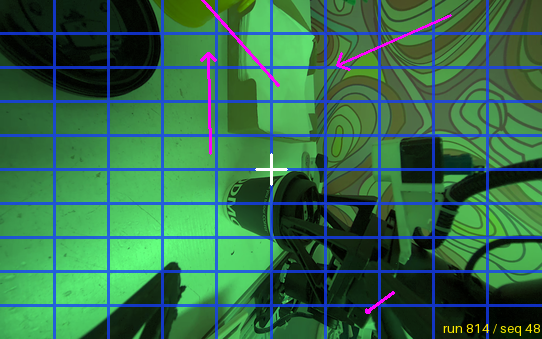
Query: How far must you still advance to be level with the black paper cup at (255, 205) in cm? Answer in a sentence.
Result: The approach-axis offset between the TCP and the black paper cup at (255, 205) is 12.6 cm.
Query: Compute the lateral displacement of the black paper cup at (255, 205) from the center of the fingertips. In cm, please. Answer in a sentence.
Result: The arm's lateral step to align the jaws with the black paper cup at (255, 205) is 2.0 cm left.
